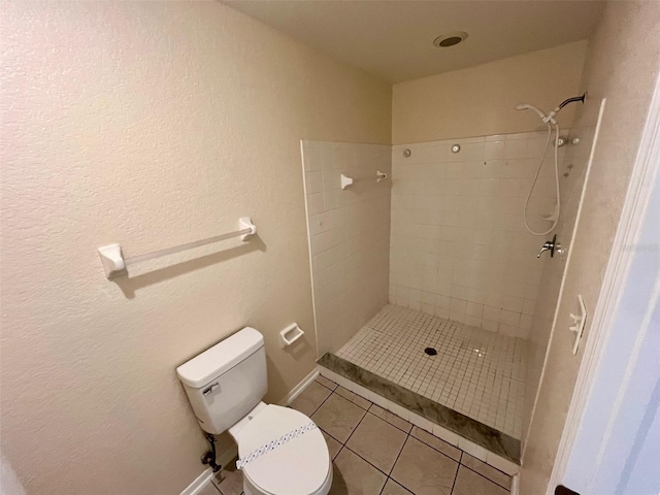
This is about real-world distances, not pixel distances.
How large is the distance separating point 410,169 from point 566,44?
1.16 metres

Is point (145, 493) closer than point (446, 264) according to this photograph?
Yes

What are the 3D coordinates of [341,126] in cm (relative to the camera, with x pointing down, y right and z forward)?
(-82, 8, 180)

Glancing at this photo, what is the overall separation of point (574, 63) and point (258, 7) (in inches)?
71.9

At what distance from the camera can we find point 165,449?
1.16m

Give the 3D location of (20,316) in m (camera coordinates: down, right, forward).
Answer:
(0.20, -0.88, 0.76)

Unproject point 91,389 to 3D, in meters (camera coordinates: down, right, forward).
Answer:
(0.49, -0.82, 0.92)

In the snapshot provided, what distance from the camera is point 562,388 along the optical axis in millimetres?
691

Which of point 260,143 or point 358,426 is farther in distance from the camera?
point 358,426

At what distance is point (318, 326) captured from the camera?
192 cm

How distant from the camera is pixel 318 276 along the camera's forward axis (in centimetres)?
183

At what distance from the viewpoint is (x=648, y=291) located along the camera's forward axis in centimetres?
36

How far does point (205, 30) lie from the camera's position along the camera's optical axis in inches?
41.7

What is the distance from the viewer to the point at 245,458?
1.09m

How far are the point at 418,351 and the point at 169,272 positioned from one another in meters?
1.85

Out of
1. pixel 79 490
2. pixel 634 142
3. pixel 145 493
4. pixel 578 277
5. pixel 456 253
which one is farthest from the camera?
pixel 456 253

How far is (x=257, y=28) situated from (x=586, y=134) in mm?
1447

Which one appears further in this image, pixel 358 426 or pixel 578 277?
pixel 358 426

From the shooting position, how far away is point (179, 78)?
39.8 inches

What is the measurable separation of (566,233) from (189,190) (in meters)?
1.59

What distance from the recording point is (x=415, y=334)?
231 cm

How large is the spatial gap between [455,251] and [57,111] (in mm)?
2461

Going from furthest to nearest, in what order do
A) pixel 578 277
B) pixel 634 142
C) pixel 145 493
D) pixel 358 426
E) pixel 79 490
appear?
1. pixel 358 426
2. pixel 145 493
3. pixel 79 490
4. pixel 578 277
5. pixel 634 142
